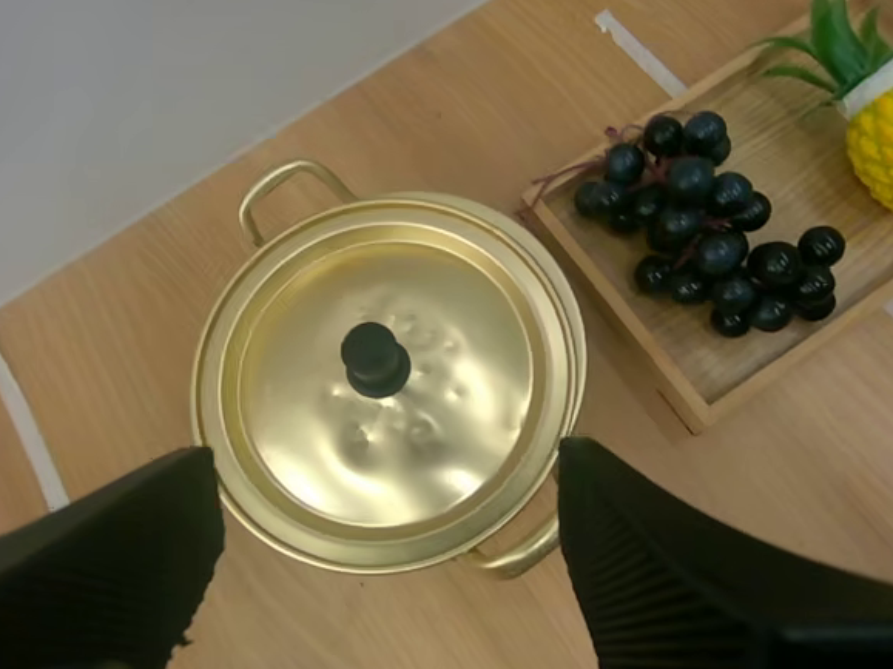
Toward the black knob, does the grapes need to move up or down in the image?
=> Down.
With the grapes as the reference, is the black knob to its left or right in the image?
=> Left.
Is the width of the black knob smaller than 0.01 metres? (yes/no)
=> No.
